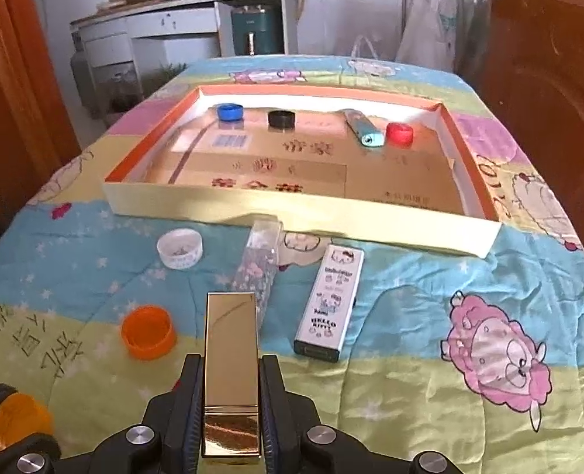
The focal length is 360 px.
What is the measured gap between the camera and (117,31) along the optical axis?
1566mm

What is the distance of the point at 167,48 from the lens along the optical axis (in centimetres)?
190.0

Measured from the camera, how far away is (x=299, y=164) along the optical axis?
1.045 feet

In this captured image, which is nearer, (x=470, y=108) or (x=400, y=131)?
(x=400, y=131)

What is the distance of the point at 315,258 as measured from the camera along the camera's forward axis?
0.240 m

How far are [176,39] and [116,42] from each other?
381 millimetres

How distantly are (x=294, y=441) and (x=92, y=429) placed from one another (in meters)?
0.135

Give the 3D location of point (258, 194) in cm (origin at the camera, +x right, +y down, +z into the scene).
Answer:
(-2.2, -2.9, 24.2)

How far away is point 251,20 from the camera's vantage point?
63.27 inches

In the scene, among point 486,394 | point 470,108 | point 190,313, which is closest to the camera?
point 486,394

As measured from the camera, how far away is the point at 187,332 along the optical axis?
0.197 m

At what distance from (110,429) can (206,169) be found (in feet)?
0.760

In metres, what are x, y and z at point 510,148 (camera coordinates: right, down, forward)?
(0.280, -0.116, 0.389)

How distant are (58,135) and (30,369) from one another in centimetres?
28.7

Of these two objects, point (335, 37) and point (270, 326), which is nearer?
point (270, 326)

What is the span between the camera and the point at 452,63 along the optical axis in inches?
52.41

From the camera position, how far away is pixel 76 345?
0.600ft

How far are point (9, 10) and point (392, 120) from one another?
0.440 meters

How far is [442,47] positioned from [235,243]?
57.16 inches

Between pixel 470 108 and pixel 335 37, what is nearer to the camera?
pixel 470 108

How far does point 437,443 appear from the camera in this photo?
0.475ft

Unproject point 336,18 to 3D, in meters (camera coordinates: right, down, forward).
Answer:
(0.304, -1.273, 1.821)

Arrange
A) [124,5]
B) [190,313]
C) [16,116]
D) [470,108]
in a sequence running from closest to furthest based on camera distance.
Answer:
[190,313] < [16,116] < [470,108] < [124,5]
